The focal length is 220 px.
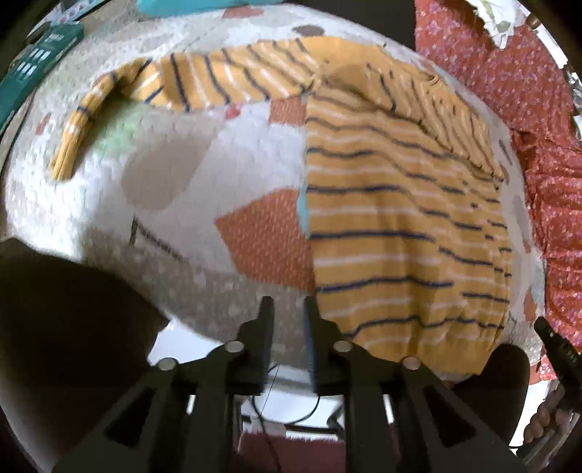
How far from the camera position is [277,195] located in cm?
19.9

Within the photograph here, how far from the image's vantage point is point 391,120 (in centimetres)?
23.0

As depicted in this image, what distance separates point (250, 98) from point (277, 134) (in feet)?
0.205

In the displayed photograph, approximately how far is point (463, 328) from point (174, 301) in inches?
11.53

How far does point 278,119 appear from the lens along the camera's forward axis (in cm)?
21.6

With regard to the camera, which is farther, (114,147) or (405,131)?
(405,131)

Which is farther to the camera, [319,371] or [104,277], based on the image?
[104,277]

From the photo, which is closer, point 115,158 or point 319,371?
point 319,371

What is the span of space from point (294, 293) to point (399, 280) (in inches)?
3.80

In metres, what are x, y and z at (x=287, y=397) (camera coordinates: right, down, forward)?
(-0.005, 0.414, 0.504)

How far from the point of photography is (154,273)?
16.8 centimetres

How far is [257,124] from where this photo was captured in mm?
210

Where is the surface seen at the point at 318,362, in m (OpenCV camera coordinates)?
(0.011, 0.044, 0.074)

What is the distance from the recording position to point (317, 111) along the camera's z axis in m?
0.213

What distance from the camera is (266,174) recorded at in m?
0.201

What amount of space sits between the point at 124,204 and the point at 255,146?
0.459ft

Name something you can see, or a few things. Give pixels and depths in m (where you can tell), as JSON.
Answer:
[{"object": "white textured mat", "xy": [175, 153], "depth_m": 0.188}, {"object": "yellow striped sweater", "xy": [393, 218], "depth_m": 0.192}, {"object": "red floral cloth", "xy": [538, 120]}]

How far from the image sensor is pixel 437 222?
20.1 centimetres
